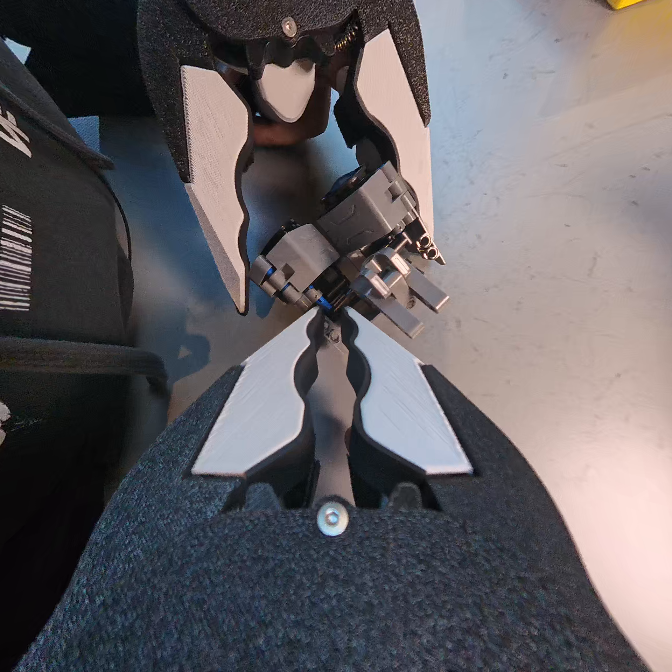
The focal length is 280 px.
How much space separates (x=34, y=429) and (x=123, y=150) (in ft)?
0.74

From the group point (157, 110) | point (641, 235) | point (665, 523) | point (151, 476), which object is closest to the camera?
point (151, 476)

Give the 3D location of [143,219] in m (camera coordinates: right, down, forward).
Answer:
(-0.142, -0.086, 0.207)

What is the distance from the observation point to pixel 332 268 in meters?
0.15

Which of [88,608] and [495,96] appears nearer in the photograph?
[88,608]

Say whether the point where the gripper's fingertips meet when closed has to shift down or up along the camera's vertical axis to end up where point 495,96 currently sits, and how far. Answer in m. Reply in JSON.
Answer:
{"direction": "up", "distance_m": 0.159}

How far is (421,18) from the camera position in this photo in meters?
0.23

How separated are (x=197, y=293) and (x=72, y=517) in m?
0.14

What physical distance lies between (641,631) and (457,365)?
0.14 meters

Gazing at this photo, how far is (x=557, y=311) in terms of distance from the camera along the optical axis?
6.41 inches

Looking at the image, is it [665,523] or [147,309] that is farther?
[147,309]

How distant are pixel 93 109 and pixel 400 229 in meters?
0.29

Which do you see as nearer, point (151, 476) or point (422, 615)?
point (422, 615)

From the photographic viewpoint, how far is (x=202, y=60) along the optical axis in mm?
109

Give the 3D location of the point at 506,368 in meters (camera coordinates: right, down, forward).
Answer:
(0.096, 0.018, 0.158)

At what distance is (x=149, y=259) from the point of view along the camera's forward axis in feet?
0.65

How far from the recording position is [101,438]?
0.15 meters

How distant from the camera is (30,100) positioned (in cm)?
13.9

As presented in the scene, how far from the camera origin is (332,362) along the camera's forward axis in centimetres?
16.8

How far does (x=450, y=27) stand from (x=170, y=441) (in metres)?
0.34

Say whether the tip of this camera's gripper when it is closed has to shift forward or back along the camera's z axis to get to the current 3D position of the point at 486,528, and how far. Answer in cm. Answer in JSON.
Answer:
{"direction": "back", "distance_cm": 9.9}

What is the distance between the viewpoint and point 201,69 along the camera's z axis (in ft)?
0.36

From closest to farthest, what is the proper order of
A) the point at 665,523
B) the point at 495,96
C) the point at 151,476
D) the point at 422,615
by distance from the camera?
the point at 422,615, the point at 151,476, the point at 665,523, the point at 495,96

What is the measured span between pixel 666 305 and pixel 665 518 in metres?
0.11

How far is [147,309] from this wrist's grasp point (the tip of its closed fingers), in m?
0.13

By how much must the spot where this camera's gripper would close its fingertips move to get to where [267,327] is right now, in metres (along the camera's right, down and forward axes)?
(-0.043, 0.009, 0.025)

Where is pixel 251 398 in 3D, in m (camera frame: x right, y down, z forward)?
(-0.025, 0.018, 0.082)
